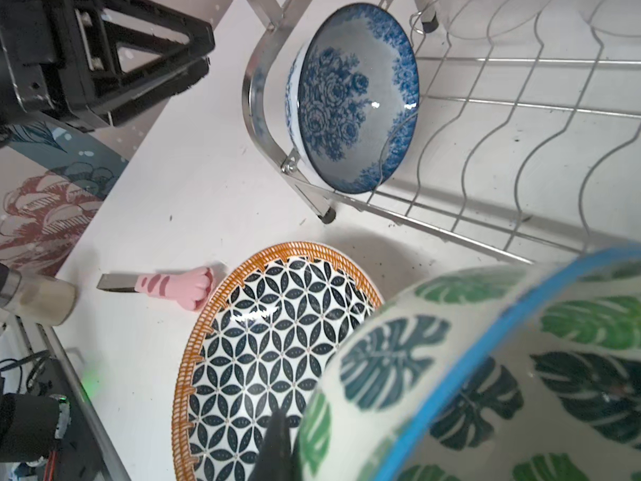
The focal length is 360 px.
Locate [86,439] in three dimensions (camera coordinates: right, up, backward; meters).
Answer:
(-0.256, -0.202, -0.387)

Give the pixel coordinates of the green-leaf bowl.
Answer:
(513, 404)

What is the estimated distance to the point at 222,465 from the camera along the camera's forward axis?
11.01 inches

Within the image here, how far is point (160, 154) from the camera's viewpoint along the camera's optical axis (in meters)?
0.58

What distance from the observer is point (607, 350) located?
0.11 meters

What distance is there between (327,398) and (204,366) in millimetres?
273

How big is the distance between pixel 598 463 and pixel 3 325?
0.82 meters

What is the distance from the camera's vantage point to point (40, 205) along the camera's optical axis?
602 mm

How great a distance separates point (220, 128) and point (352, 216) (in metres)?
0.28

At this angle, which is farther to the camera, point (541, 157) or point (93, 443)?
point (93, 443)

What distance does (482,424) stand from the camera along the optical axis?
0.13m

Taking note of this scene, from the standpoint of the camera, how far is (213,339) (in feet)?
1.06

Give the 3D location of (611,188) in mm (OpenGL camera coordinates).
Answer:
(190, 33, -242)

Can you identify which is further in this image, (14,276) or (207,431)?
(14,276)

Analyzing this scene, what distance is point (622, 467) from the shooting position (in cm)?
11.5

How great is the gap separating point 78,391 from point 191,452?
0.838 ft

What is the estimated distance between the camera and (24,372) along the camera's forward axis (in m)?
0.50

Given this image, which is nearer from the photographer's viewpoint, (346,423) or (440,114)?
(346,423)
